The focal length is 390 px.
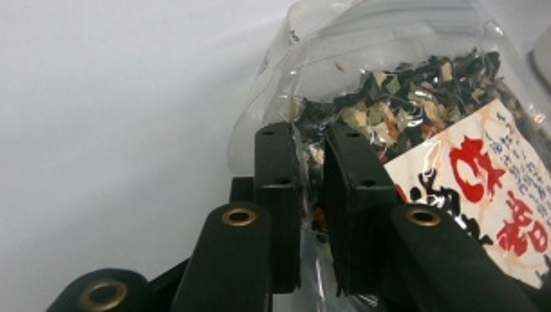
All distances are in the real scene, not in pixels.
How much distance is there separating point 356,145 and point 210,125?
6.5 centimetres

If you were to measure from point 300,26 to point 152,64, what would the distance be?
0.065 meters

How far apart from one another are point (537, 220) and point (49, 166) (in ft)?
0.539

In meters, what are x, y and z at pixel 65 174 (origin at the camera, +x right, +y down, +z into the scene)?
(-0.065, 0.006, 0.122)

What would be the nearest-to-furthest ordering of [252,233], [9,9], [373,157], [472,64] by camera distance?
[252,233] → [373,157] → [9,9] → [472,64]

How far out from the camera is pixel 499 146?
0.145 m

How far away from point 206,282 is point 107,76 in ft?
0.349

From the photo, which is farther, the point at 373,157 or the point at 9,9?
the point at 9,9

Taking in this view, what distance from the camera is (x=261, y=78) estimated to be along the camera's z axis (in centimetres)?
15.6

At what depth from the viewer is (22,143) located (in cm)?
12.2

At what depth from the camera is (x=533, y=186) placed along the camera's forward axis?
5.72 inches

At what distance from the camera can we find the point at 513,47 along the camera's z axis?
0.802 ft

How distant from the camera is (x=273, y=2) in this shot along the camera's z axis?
18.9cm

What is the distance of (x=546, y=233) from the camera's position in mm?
135

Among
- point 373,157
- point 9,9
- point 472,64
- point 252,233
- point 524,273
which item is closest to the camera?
point 252,233

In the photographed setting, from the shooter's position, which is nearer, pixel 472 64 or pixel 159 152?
pixel 159 152

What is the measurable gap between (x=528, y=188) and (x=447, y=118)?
4.2 cm

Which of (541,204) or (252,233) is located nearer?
(252,233)

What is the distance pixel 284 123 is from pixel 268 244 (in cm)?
5.0

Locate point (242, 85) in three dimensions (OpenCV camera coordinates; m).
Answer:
(-0.013, -0.028, 0.159)

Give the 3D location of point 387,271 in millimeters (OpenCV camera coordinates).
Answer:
(22, 23, 77)

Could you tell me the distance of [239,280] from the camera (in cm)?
6.1

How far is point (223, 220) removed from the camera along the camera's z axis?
76mm
